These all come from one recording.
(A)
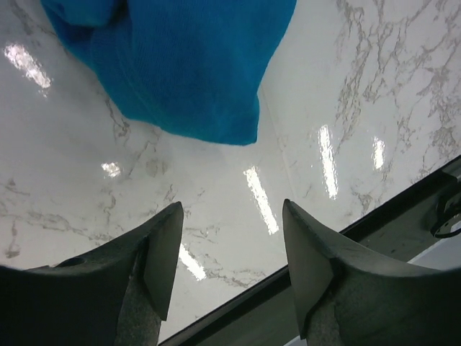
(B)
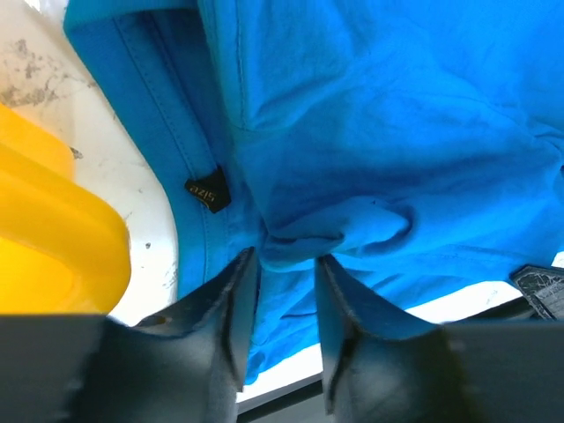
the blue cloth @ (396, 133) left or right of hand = Right.
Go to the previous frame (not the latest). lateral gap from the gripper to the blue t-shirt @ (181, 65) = Left by 1.7 cm.
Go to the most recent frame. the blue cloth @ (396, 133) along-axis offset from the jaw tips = 4.0 cm.
